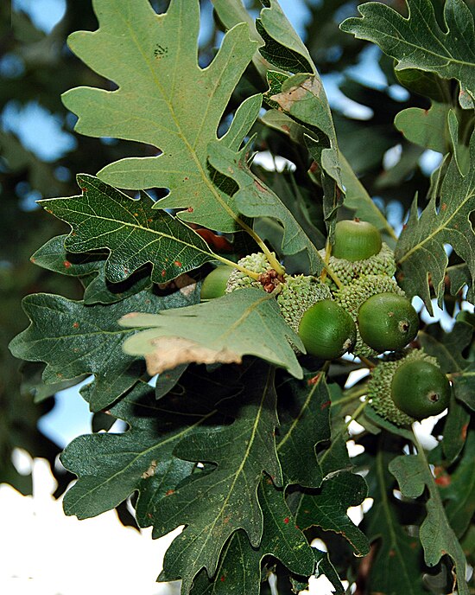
Please estimate how far point 194,400 lies from the acorn cluster located at 351,318. In mm, please. Leave out the unit.
Answer:
50
Camera-to-acorn cluster range? In mm, please. Leave out the unit.
Answer:
288
does point 127,21 sit closer to the lens than the acorn cup located at 408,387 does
Answer:
Yes
What is the Euclidean distance between the acorn cup located at 408,387 and the green leaf located at 224,484? In mm, please. Leave out the unit.
Answer:
56
